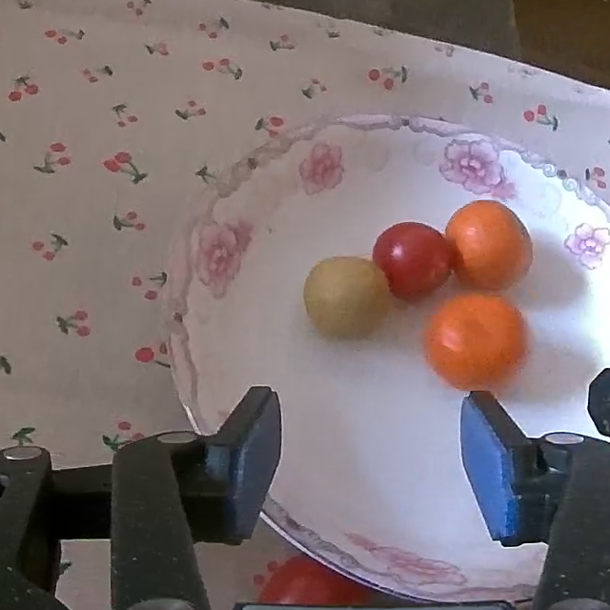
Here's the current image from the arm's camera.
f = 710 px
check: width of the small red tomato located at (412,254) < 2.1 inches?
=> yes
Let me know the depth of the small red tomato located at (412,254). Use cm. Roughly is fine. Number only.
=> 25
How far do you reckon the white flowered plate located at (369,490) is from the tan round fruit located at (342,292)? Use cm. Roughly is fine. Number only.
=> 7
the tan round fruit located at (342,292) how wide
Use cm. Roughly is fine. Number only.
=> 3
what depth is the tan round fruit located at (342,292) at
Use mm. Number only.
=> 237
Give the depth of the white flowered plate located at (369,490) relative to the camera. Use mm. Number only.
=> 209
